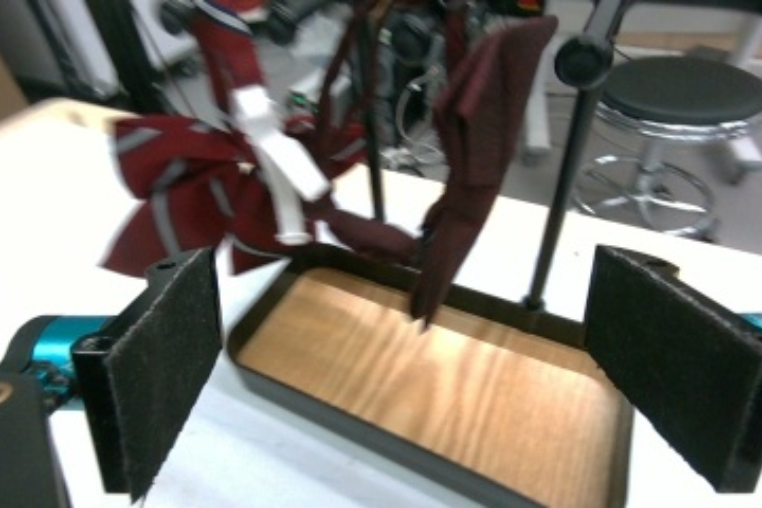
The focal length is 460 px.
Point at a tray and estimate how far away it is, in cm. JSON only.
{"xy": [485, 403], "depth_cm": 23.3}
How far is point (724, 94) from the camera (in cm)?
86.7
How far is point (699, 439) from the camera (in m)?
0.071
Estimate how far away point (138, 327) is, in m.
0.067
